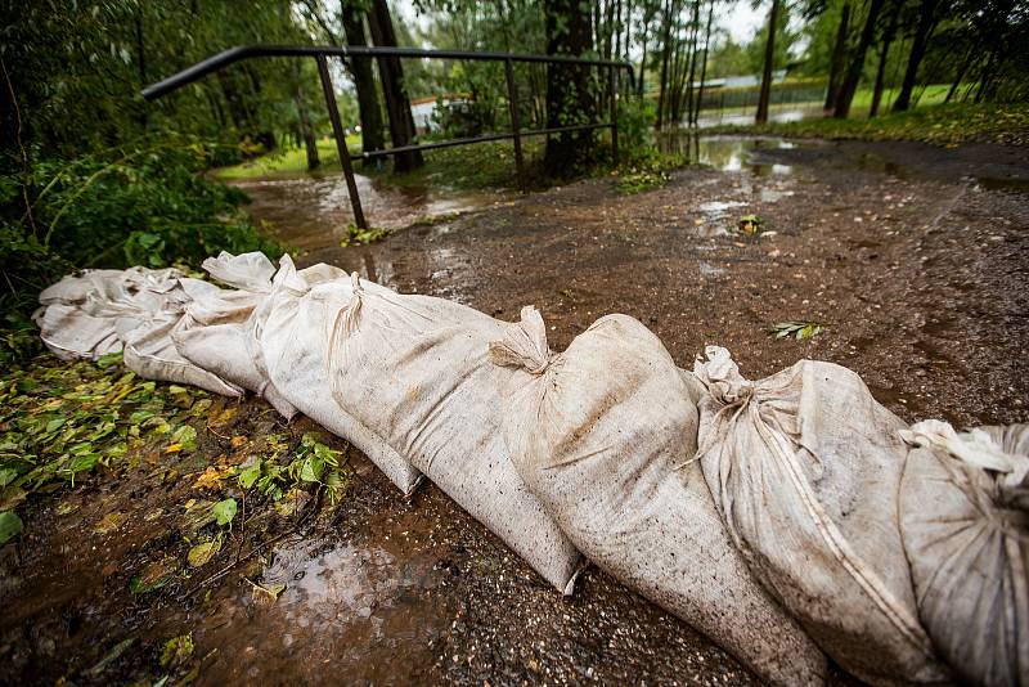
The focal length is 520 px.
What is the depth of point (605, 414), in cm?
64.9
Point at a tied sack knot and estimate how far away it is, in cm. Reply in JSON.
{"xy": [524, 344], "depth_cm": 75.6}
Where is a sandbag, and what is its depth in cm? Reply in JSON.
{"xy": [444, 411], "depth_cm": 78.3}
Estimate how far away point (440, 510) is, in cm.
80.5
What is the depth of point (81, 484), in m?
0.879
